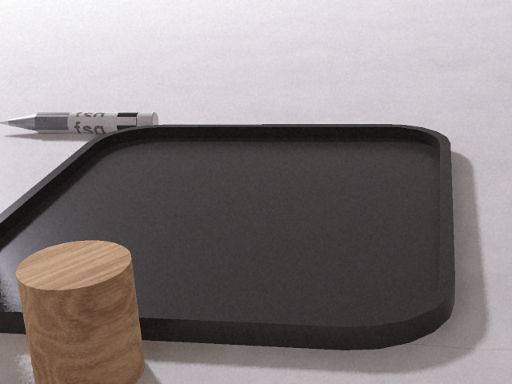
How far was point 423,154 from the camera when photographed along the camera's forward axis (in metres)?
0.630

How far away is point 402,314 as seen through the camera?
0.394 m

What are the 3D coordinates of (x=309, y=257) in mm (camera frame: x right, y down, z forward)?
(29, 36, 478)

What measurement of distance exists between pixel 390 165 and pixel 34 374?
320 mm

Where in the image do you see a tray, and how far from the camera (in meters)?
(258, 230), 0.516 meters

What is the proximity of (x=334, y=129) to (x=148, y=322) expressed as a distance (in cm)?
31.3

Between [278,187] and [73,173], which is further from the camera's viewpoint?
[73,173]

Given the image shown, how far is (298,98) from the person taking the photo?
0.809 metres

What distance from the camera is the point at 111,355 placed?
362 millimetres

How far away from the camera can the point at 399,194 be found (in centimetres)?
55.8

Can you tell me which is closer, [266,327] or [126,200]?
[266,327]

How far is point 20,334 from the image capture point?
0.423 meters

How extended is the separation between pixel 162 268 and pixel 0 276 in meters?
0.090

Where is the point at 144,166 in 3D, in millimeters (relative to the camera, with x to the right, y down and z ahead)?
(-83, -19, 643)

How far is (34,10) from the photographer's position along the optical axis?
1.451m

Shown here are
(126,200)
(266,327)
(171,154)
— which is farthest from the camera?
(171,154)

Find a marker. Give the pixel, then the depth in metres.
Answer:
[83, 122], 0.733 metres

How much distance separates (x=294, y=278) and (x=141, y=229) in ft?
0.394

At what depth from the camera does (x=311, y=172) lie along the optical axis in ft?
1.992
